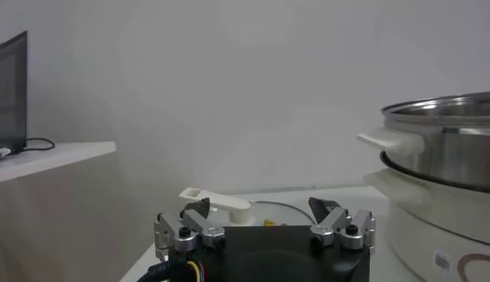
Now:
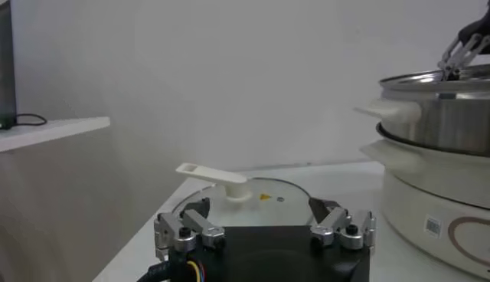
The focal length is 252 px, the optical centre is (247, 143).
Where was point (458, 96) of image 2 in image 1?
[461, 131]
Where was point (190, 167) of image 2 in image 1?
[193, 192]
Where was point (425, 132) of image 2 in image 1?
[429, 164]
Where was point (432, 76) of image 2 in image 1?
[435, 103]
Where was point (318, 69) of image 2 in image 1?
[321, 94]
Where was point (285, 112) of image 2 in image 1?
[288, 135]
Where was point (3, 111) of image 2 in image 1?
[14, 135]
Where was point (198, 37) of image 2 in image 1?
[204, 63]
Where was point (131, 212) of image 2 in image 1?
[133, 235]
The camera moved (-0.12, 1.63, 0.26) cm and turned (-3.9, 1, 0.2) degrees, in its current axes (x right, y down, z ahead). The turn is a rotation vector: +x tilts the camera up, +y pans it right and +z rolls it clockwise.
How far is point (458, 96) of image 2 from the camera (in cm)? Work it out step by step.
In image 1: (461, 131)
Lens distortion: small
Without the rotation = (461, 131) rotated by (3.9, -1, -0.2) degrees = (455, 113)
Disparity in y = 113 - 96 = 17 px
Pixels from centre = 113 - 143 = -30 px
Depth = (focal length · move down - pixels from centre · move ahead) / disparity = (252 · 1.63 - (-30) · 0.26) / 17 = (410.76 - (-7.8)) / 17 = 418.56 / 17 = 24.6 cm
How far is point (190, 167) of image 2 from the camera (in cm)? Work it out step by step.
In image 1: (193, 192)
Lens distortion: small
Without the rotation = (193, 192) rotated by (3.9, -1, -0.2) degrees = (189, 175)
Disparity in y = 175 - 167 = 8 px, too small to triangulate
Estimated depth ≈ 50.0 cm
